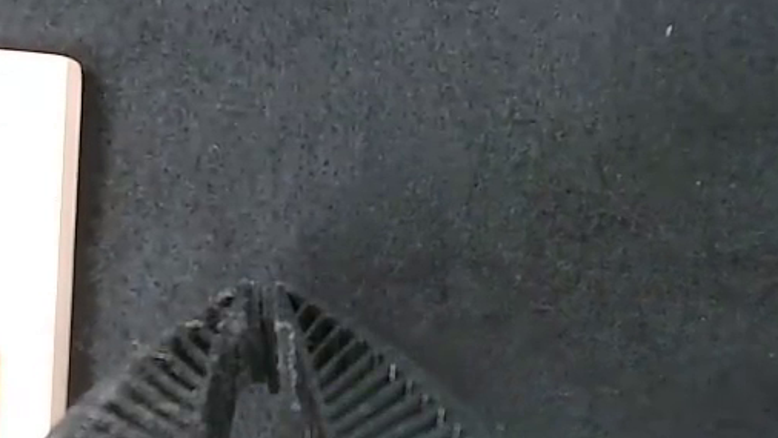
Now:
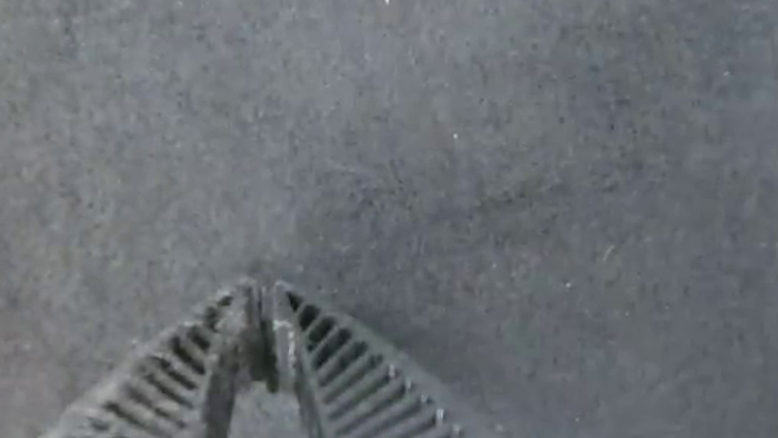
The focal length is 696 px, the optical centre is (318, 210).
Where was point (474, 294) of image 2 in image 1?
[678, 342]
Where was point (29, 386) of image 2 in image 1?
hidden
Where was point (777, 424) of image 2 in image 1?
out of view
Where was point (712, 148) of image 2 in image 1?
out of view
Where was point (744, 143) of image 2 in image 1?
out of view
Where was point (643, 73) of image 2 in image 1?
out of view
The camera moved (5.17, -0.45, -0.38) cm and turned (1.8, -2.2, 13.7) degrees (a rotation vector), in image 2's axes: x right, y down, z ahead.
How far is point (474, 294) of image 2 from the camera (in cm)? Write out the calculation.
Match in image 1: (678, 342)
Lens distortion: small
Without the rotation = (678, 342) rotated by (-1.8, 2.2, -13.7) degrees = (739, 273)
Disparity in x = 739 - 474 = 265 px
Pixels from centre = 739 - 318 = 421 px
Depth = (focal length × move right - pixels from centre × move ahead) / disparity = (696 × 5.17 - 421 × (-0.38)) / 265 = (3598.32 - (-159.98)) / 265 = 3758.3 / 265 = 14.2 cm
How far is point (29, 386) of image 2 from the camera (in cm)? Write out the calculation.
Match in image 1: hidden, so can't triangulate
Estimated depth ≈ 14.4 cm
